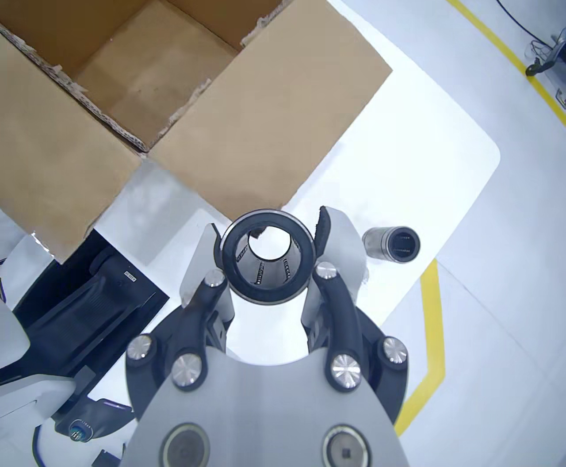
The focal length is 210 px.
The camera's distance to the metal cylinder at pixel (229, 263) comes out to 10.1 cm.
The distance between the lens and the surface at (155, 120) is 32.8 cm.
In this photo, of the surface at (418, 375) and the surface at (276, 197), the one closer to the camera is the surface at (276, 197).
